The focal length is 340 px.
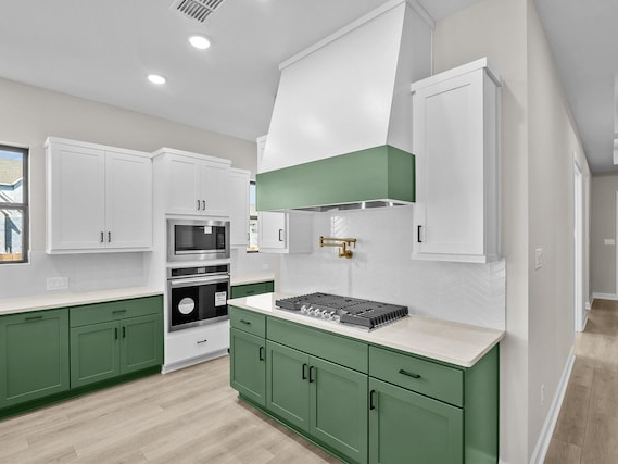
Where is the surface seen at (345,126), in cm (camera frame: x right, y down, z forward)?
(24, -68, 221)

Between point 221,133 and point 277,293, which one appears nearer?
point 277,293

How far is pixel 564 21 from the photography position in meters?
2.27

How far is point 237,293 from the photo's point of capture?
431 cm

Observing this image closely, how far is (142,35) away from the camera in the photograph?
8.32ft

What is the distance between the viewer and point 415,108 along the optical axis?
2094 millimetres

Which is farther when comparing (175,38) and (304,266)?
(304,266)

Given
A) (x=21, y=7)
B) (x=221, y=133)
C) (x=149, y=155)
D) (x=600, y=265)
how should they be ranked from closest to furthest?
(x=21, y=7) → (x=149, y=155) → (x=221, y=133) → (x=600, y=265)

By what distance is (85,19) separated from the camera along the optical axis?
2361mm

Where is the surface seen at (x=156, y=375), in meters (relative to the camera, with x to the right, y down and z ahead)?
(-1.60, 1.51, 3.67)

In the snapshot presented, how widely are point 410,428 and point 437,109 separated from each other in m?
1.76

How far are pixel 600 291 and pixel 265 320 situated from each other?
8142 millimetres

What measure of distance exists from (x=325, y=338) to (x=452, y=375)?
2.70 ft

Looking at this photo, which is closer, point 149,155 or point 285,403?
point 285,403

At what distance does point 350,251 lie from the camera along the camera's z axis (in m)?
2.82

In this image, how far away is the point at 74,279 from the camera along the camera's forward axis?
11.7 ft

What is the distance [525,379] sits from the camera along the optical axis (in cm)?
194

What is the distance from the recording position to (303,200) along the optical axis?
2411 millimetres

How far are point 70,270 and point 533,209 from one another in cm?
410

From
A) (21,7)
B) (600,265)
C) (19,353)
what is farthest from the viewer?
(600,265)

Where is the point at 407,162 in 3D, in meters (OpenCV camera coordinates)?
(0.59, -0.42, 2.06)

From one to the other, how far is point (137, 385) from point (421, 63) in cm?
377

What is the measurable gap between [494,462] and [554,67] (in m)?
2.93
